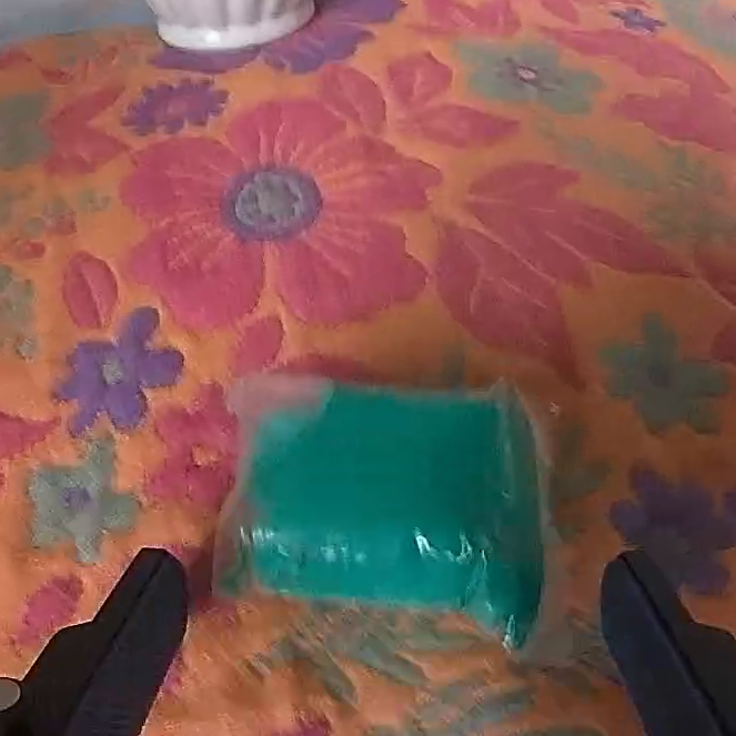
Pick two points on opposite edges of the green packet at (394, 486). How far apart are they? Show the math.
True size ≈ 4.1 cm
Endpoints: (375, 605), (410, 389)
Size in pixels = sqrt((410 - 375)^2 + (605 - 389)^2) = 219 px
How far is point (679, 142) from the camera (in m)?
0.23
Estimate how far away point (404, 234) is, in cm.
19.1
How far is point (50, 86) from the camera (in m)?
0.25
